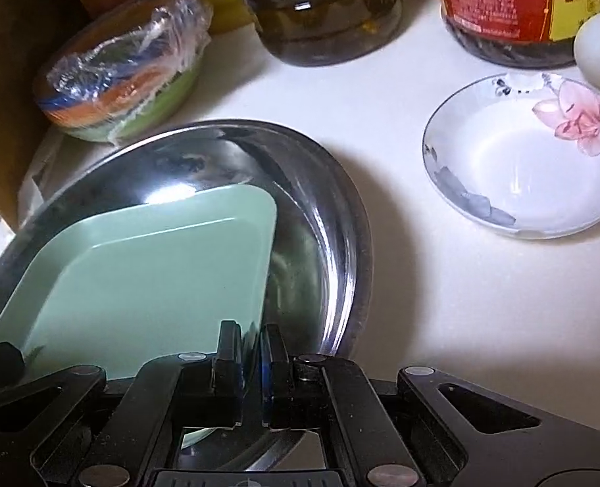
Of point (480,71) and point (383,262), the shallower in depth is point (383,262).
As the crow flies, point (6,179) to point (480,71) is 13 in.
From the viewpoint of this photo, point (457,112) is 9 in away.
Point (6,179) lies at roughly 12 in from the camera.
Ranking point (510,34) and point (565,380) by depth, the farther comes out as point (510,34).
